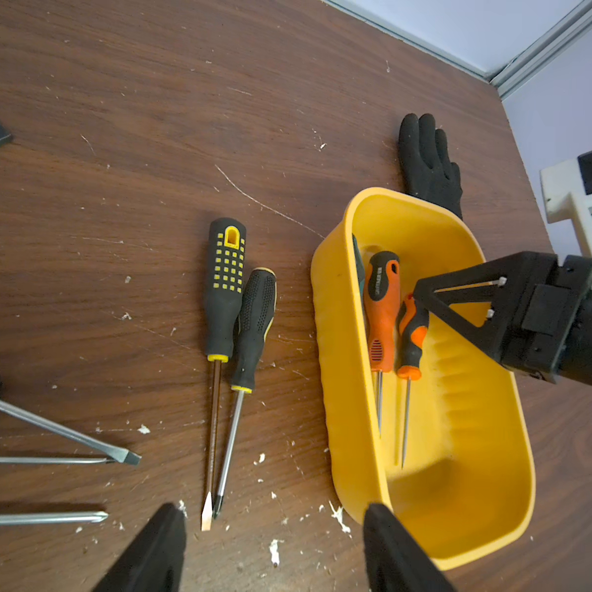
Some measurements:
**If this photo were flipped vertically, which side would the black glove at <432, 175> be on, right or left?**
right

**If this photo were flipped left to right, which half would the black glove at <432, 175> appear in, right or left?**
left

**After a quarter turn clockwise of the image, which of the black glove at <432, 175> or the orange-and-black screwdriver at <383, 280> lies closer to the right edge?**
the black glove

**If a banner gradually covered the image from the top down, which of the black glove at <432, 175> or the orange-and-black screwdriver at <383, 280> would be hidden first?**
the black glove

